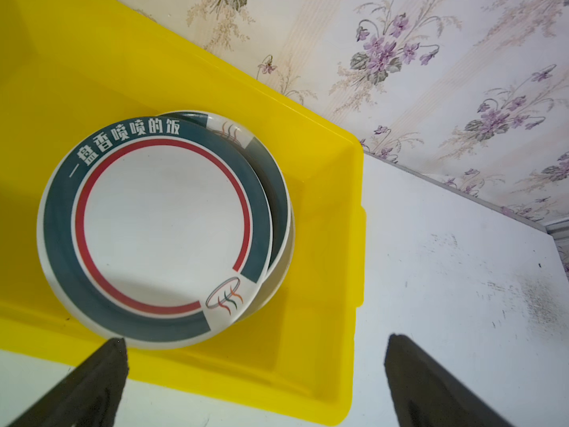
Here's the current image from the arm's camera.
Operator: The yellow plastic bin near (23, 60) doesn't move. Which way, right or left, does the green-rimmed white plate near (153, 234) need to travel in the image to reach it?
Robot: left
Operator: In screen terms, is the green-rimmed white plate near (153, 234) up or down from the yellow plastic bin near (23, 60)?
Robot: down
